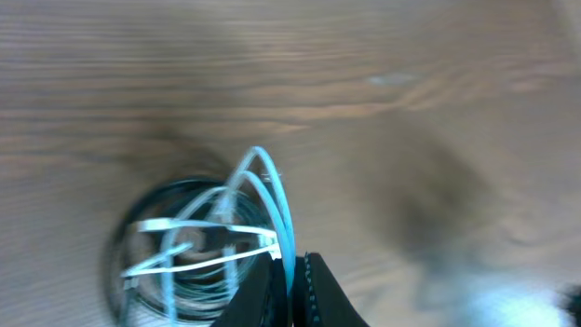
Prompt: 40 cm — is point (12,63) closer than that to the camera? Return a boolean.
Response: true

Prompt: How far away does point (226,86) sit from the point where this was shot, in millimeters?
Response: About 296 mm.

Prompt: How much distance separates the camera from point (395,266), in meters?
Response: I'd say 0.321 m.

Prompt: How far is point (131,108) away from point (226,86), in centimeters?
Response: approx 8.8 cm

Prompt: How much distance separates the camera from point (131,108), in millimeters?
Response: The depth is 258 mm.

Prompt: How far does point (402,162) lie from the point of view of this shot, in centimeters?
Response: Estimated at 35.7 cm.

